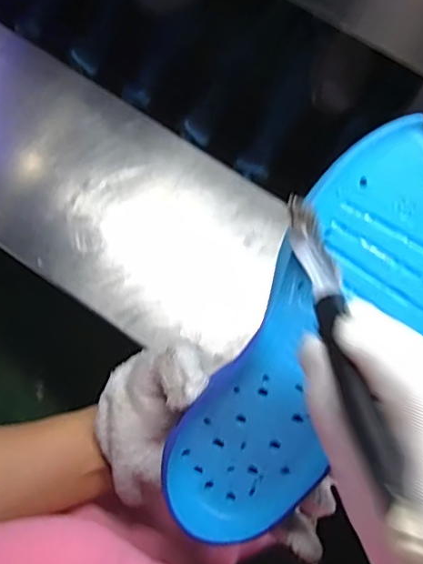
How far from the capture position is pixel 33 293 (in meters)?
1.429

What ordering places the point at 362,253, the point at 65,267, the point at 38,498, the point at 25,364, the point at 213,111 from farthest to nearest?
the point at 25,364 → the point at 213,111 → the point at 65,267 → the point at 38,498 → the point at 362,253

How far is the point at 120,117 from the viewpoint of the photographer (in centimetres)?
66.4

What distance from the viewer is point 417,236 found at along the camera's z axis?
28.4 centimetres

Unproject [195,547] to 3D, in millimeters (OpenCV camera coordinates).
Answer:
(-12, 183, 398)

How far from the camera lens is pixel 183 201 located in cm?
64.6

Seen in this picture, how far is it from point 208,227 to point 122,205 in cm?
10.8

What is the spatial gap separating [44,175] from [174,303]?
226 millimetres

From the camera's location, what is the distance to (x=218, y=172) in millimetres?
647

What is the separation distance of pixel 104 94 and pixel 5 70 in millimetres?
137

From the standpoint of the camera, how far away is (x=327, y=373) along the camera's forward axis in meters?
0.232

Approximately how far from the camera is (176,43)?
2.293ft

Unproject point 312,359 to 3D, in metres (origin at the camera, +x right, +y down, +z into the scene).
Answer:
(0.042, 0.032, 0.238)

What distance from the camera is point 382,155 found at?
0.899ft

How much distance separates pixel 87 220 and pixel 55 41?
11.22 inches

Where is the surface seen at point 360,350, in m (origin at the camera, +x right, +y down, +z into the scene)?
(0.056, 0.025, 0.215)

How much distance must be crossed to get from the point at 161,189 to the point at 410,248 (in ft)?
1.342

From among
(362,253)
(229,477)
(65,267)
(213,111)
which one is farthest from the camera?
(213,111)

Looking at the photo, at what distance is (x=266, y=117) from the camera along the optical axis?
0.714m

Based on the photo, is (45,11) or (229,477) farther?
(45,11)

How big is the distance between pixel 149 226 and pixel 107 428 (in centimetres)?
33.5

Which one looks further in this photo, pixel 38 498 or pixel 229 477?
pixel 38 498

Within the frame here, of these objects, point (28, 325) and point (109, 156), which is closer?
point (109, 156)
